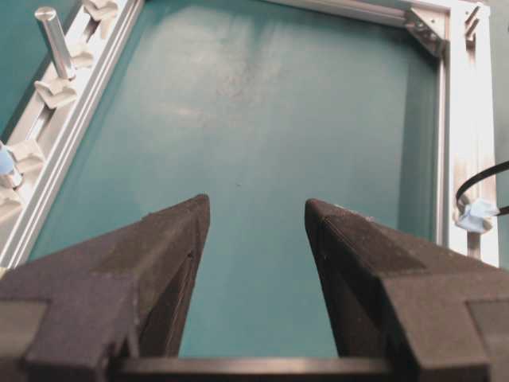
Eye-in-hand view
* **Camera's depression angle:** 61 deg
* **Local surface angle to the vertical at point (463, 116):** 84 deg
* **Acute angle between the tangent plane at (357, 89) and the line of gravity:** 90 deg
